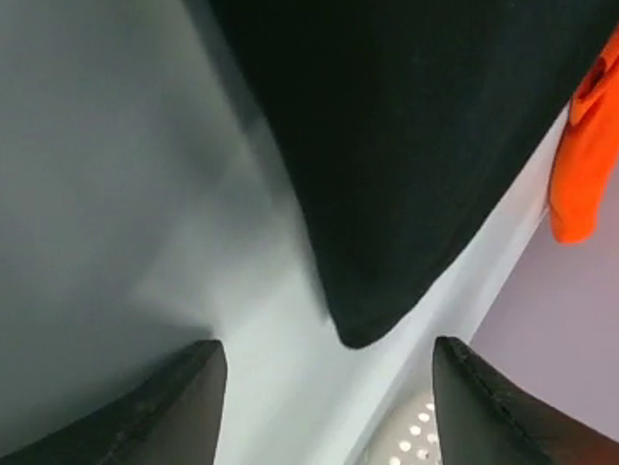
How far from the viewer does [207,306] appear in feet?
0.466

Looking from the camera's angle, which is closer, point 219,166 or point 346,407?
point 219,166

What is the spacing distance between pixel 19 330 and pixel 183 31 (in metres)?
0.049

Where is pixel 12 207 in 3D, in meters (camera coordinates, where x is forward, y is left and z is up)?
(0.087, 0.038, 0.003)

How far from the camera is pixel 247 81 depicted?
0.117 m

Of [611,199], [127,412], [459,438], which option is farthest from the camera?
[611,199]

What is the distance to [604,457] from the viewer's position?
0.268 ft

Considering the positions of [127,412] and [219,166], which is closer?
[127,412]

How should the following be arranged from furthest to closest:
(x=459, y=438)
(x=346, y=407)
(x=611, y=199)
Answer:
(x=611, y=199), (x=346, y=407), (x=459, y=438)

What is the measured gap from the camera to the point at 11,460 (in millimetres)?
83

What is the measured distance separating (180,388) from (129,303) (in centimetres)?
1.7

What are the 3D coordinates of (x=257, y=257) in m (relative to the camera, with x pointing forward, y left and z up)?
(0.150, 0.012, -0.005)

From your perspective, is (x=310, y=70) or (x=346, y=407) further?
(x=346, y=407)

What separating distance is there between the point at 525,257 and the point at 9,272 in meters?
0.617

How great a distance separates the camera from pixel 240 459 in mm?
202

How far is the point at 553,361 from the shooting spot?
611 mm

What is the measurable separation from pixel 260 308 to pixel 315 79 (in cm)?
6.9

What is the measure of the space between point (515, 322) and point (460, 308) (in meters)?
0.231

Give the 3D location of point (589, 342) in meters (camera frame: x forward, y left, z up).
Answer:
(0.610, -0.259, -0.102)

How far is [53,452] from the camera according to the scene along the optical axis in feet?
0.280

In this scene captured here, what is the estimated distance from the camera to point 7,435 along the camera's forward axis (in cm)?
10.6

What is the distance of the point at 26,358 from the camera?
0.101m

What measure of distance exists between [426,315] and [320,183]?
216 millimetres
